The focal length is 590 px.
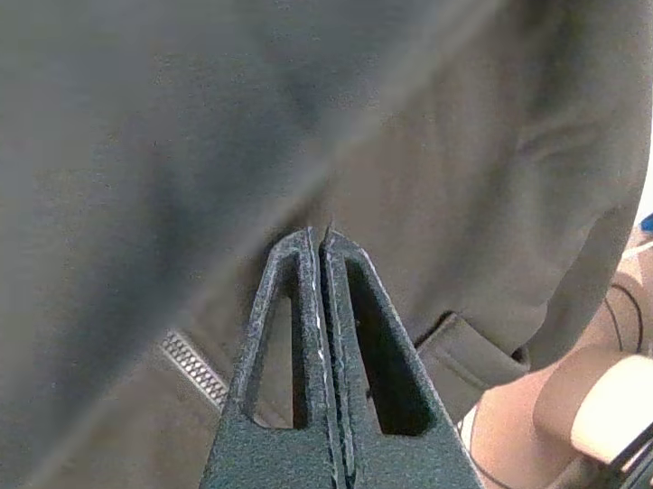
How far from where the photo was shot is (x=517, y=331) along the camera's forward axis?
33.2 cm

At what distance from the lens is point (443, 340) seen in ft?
0.987

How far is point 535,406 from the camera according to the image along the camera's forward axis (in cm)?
135.4

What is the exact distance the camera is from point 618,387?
131.9 cm

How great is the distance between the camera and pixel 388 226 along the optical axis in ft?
0.884

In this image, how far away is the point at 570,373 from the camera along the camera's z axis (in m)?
1.346

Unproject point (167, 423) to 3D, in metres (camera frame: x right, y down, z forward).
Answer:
(-0.059, 0.067, 0.210)

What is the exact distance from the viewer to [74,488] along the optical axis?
0.191 m

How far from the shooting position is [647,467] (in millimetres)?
433

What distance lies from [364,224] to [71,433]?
146 millimetres

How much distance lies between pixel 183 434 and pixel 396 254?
0.126 meters

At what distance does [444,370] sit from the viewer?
0.307 meters

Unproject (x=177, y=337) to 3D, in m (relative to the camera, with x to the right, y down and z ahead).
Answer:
(-0.054, 0.034, 0.205)

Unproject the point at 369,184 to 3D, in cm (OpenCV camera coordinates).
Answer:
(1.8, -2.6, 25.9)
